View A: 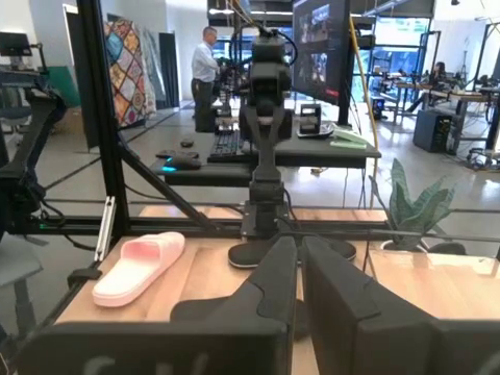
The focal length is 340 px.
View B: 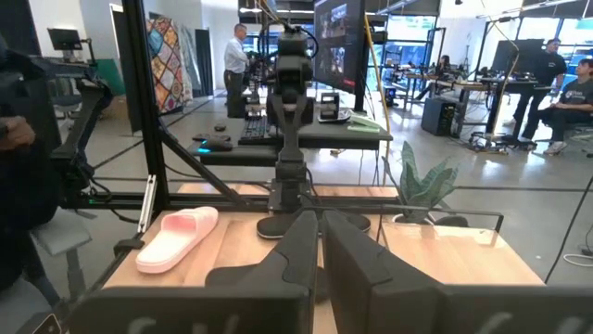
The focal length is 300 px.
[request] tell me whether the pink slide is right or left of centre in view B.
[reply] Left.
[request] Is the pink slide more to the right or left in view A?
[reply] Left.
